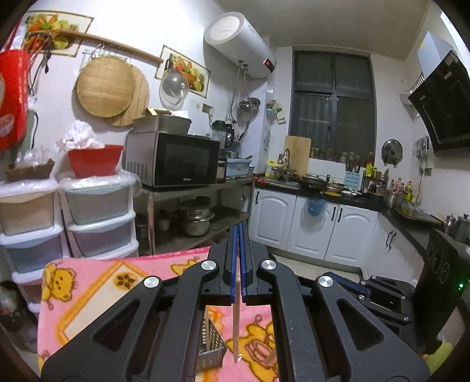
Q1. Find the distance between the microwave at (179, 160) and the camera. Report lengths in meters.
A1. Approximately 0.863 m

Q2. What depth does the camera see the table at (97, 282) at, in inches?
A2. Approximately 15.7 in

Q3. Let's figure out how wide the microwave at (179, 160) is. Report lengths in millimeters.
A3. Approximately 267 mm

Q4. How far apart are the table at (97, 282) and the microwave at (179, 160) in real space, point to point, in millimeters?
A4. Approximately 664 mm

